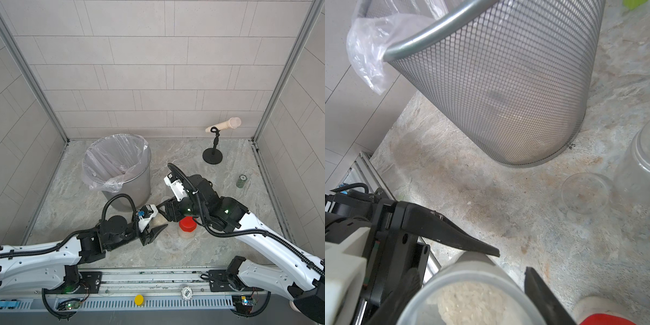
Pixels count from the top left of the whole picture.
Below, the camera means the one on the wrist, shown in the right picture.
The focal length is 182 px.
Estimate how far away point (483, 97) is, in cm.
18.8
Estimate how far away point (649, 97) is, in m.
0.29
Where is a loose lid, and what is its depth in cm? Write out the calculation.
Location: (585, 192)
Endpoints: (587, 172), (587, 214)
Span in pixels = 214 - 172 = 42 px
Real span ≈ 6.4 cm
Depth = focal length · real span / span in pixels = 182 · 6.4 / 42 = 27.7 cm
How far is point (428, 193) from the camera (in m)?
0.46
